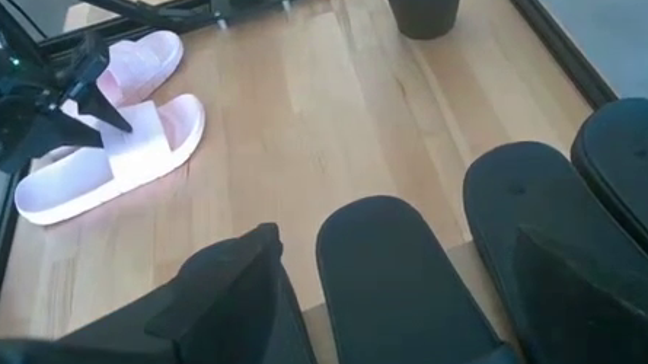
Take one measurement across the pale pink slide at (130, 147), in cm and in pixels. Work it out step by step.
True size: about 25.3 cm
Edge pixels: (15, 200), (204, 113)
Size in the image = sqrt((204 - 15)^2 + (200 - 113)^2) = 208 px
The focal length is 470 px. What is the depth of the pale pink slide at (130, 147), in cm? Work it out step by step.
Distance from the camera = focal length * true size / size in the image = 470 * 25.3 / 208 = 57.2 cm
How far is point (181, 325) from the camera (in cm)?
6.4
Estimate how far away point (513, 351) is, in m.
0.221
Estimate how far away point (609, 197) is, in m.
0.279
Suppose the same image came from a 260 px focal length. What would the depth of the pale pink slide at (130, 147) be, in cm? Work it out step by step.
Distance from the camera = focal length * true size / size in the image = 260 * 25.3 / 208 = 31.6 cm
